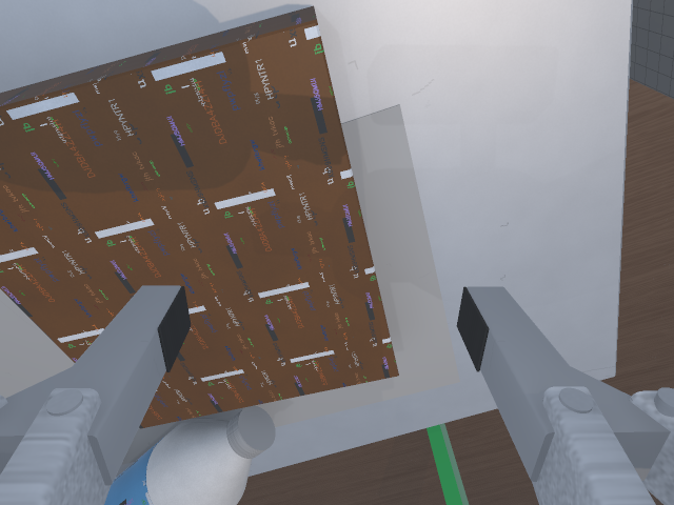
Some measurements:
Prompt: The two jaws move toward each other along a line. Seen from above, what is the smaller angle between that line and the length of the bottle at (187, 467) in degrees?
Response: 49

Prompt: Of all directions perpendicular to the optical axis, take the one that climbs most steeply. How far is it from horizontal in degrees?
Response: 38

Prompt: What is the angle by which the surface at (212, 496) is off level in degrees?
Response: 29

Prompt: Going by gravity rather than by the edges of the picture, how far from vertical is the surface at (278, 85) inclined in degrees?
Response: 90

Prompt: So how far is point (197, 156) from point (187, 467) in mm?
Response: 214

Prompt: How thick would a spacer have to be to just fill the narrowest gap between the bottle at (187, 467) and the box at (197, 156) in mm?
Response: 5

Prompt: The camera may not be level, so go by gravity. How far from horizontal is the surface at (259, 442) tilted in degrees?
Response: 90

